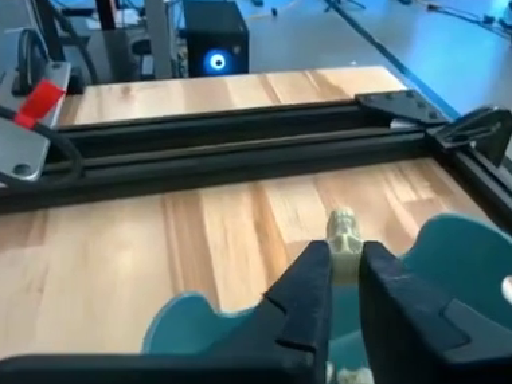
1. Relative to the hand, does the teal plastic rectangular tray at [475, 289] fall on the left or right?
Going by the photo, right.
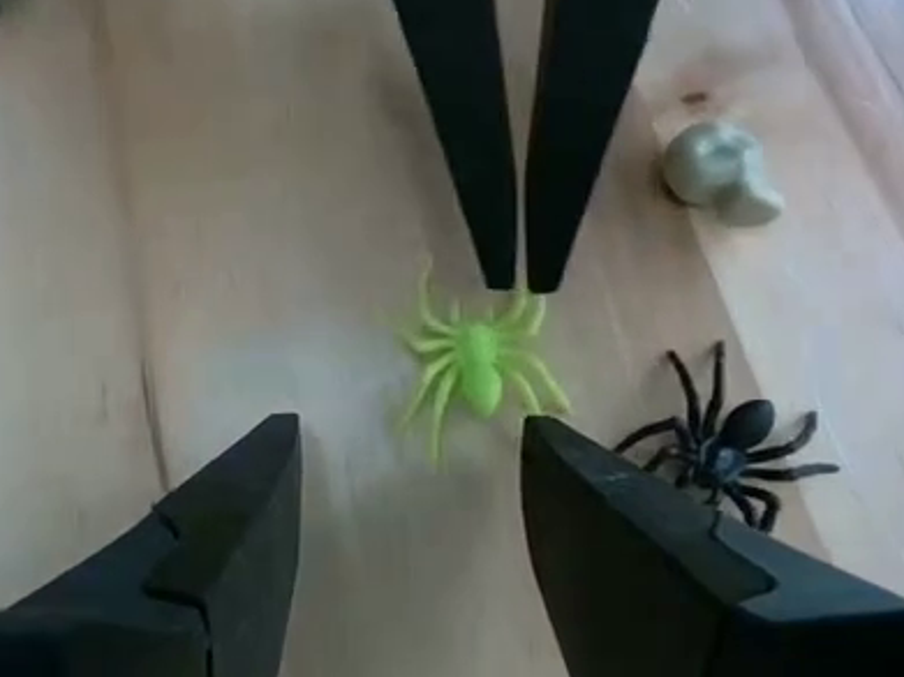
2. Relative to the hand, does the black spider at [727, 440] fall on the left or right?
Going by the photo, right.
